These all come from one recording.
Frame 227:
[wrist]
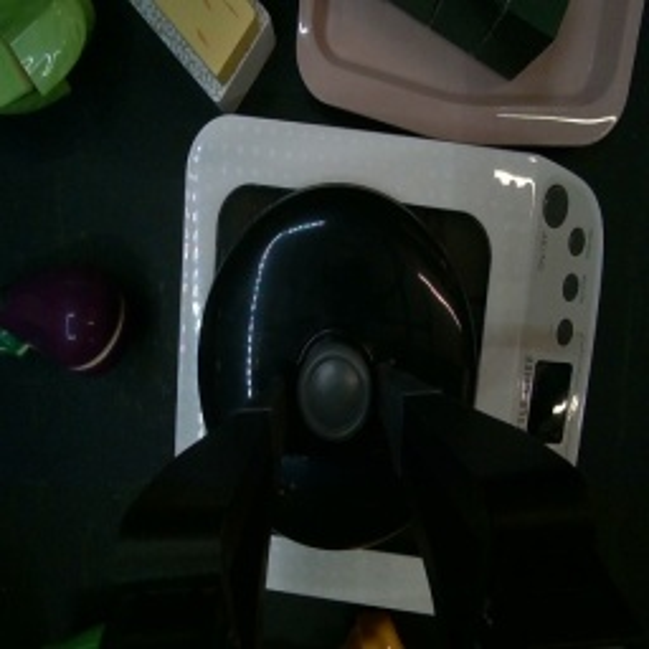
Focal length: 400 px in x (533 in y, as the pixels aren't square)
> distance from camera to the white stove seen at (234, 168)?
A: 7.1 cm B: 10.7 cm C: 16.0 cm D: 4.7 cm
C
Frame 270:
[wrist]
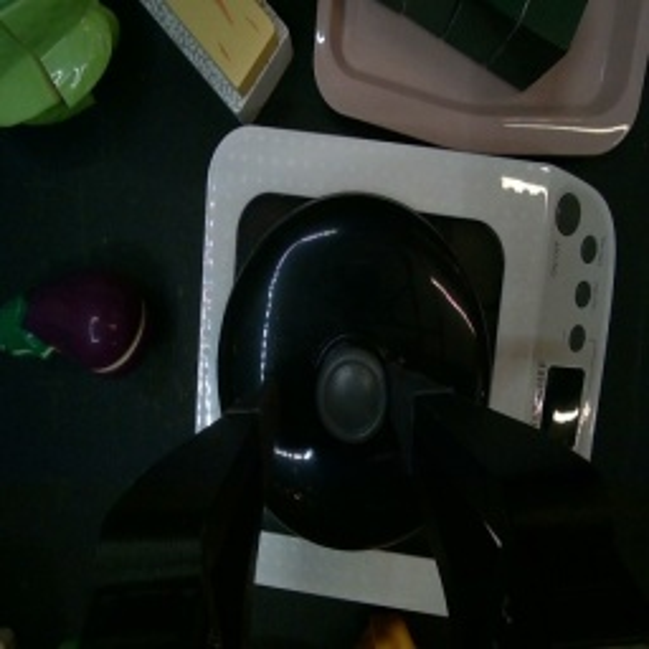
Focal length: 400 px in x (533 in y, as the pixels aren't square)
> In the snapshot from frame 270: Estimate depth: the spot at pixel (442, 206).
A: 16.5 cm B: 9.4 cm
A
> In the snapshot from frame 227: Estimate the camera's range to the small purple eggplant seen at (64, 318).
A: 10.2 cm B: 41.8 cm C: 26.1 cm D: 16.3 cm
D
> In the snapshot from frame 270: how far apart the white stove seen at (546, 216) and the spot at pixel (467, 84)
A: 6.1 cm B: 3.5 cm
A
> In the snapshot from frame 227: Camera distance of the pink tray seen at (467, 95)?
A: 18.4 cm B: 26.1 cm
A
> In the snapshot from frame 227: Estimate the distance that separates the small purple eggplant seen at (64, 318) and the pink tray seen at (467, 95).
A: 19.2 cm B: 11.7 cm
A
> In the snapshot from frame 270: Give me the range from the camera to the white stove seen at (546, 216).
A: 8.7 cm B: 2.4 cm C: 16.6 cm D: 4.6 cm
C
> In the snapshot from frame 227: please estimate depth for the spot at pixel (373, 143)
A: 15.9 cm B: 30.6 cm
A
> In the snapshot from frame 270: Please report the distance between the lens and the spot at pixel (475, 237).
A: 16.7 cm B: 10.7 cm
A
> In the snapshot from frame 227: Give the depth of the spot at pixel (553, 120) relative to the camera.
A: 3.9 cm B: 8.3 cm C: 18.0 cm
C
